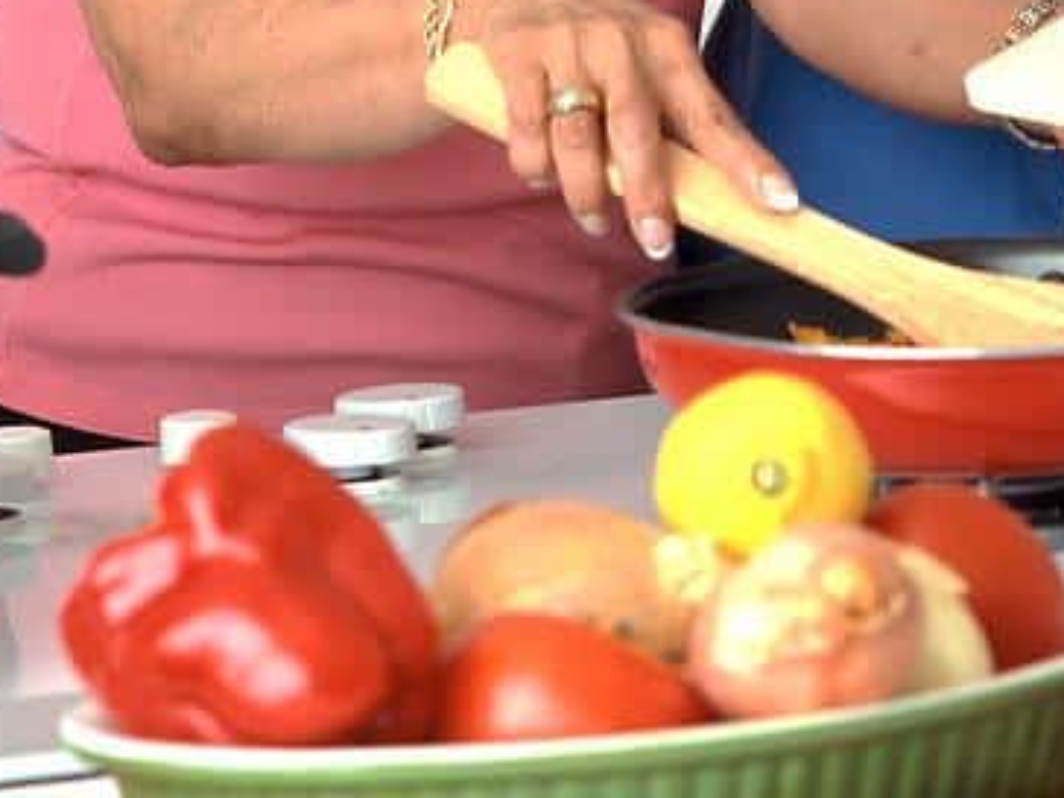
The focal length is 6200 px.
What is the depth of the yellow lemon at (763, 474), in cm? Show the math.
Edge pixels: (651, 470), (874, 468)
Physical size ≈ 5.6 cm
Size in the image = √((874 − 651)² + (470 − 468)²) = 223 px
Depth = focal length × physical size / size in the image = 6200 × 5.6 / 223 = 155.7 cm
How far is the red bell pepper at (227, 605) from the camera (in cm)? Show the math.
Edge pixels: (58, 622), (437, 624)
Physical size ≈ 9.3 cm
Size in the image = √((437 − 58)² + (624 − 622)²) = 379 px
Depth = focal length × physical size / size in the image = 6200 × 9.3 / 379 = 152.1 cm
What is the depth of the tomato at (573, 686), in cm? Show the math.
Edge pixels: (443, 709), (704, 707)
Physical size ≈ 6.4 cm
Size in the image = √((704 − 443)² + (709 − 707)²) = 261 px
Depth = focal length × physical size / size in the image = 6200 × 6.4 / 261 = 152.0 cm
